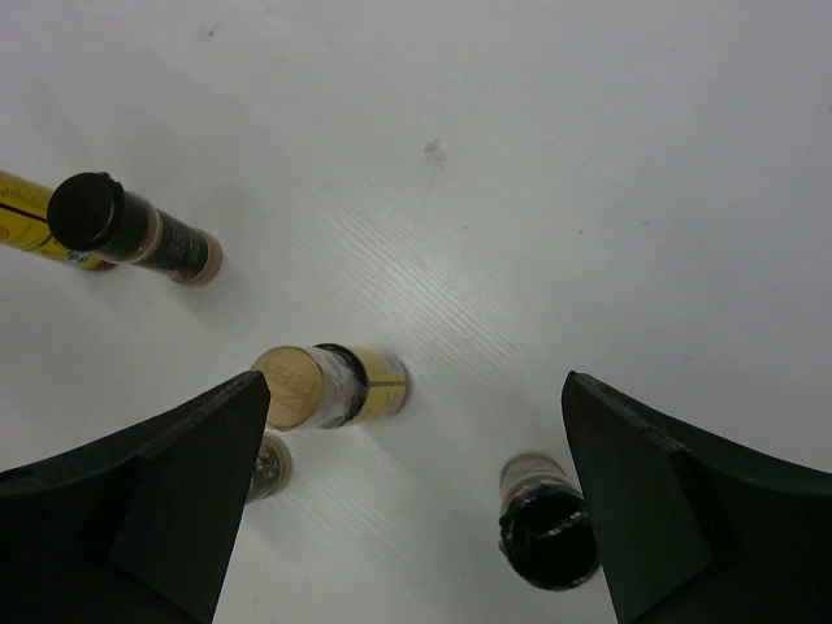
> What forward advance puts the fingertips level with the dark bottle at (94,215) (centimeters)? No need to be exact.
11 cm.
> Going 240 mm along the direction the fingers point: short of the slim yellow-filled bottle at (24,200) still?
No.
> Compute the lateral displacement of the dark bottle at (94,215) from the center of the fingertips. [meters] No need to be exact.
Left by 0.15 m.
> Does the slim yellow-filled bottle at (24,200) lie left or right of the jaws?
Left.
